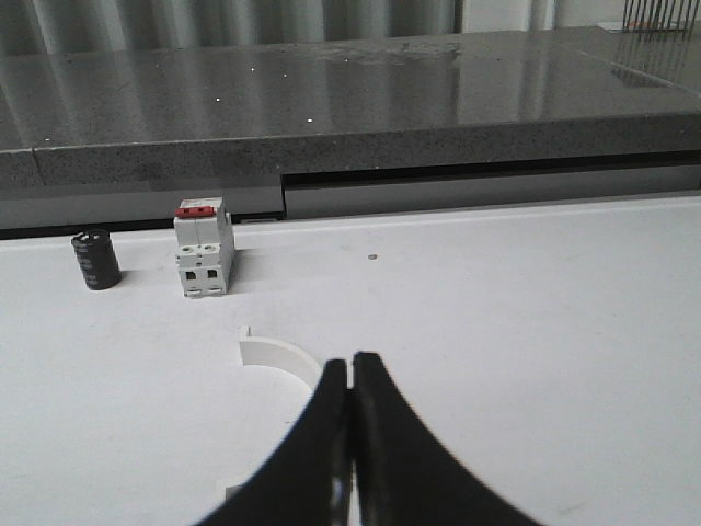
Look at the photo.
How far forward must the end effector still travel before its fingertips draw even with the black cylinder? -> 13.1 in.
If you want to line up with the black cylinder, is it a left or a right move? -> Left.
